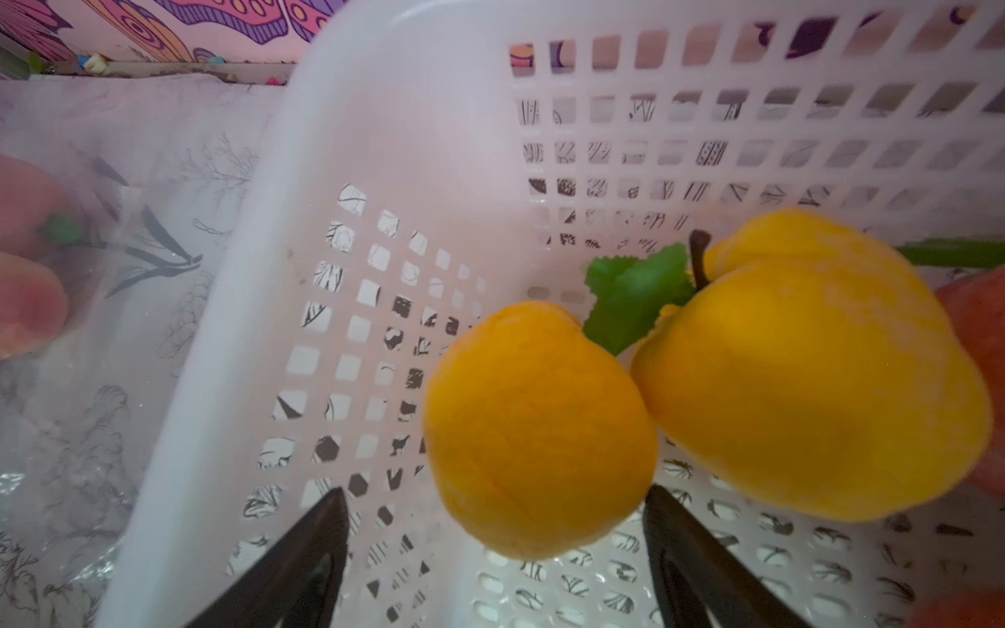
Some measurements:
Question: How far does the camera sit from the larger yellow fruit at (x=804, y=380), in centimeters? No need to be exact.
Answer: About 7 cm

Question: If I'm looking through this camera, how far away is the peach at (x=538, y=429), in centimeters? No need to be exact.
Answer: About 9 cm

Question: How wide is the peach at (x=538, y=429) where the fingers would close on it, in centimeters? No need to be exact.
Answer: About 6 cm

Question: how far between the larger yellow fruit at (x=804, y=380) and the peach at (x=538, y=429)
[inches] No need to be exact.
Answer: About 2 in

